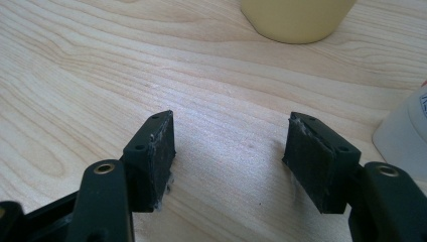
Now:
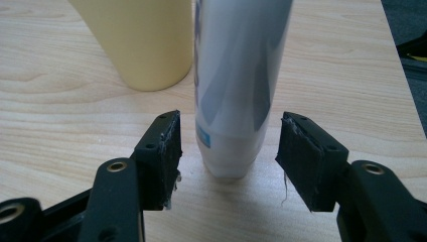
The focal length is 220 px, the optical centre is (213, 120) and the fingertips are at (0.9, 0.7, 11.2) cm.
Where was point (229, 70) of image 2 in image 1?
out of view
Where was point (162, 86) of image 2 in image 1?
[302, 40]
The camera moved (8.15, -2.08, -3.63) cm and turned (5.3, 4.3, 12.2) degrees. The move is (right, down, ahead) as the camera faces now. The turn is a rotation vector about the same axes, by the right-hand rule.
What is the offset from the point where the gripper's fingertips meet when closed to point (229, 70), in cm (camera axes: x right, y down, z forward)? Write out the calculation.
Match in image 1: out of view, so can't triangulate
Depth by eye: about 8.3 cm
Right of the camera = (x - centre x) * depth / focal length = (229 - 213) * 8.3 / 220 = 0.6 cm
Down from the camera = (y - centre y) * depth / focal length = (70 - 120) * 8.3 / 220 = -1.9 cm
Offset = (right, down, depth) - fingertips = (0.6, -1.9, 8.3) - (0.9, 0.7, 11.2) = (-0.3, -2.6, -2.9) cm
Would closing now pinch that exact spot? no
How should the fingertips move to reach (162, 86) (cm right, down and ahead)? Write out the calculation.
Match in image 1: (302, 40)
Lens distortion: small
Without the rotation = (302, 40) rotated by (-5.3, -4.3, -12.2) degrees = (265, 50)
Parallax in x = 265 - 162 = 103 px
Pixels from centre = 265 - 213 = 52 px
Depth = (focal length * move right - pixels from centre * move ahead) / parallax = (220 * 8.15 - 52 * (-3.63)) / 103 = (1793 - (-188.76)) / 103 = 1981.76 / 103 = 19.2 cm
Right of the camera = (x - centre x) * depth / focal length = (162 - 213) * 19.2 / 220 = -4.5 cm
Down from the camera = (y - centre y) * depth / focal length = (86 - 120) * 19.2 / 220 = -3.0 cm
Offset = (right, down, depth) - fingertips = (-4.5, -3.0, 19.2) - (0.9, 0.7, 11.2) = (-5.4, -3.7, 8.0) cm
Would closing now pinch that exact spot? no
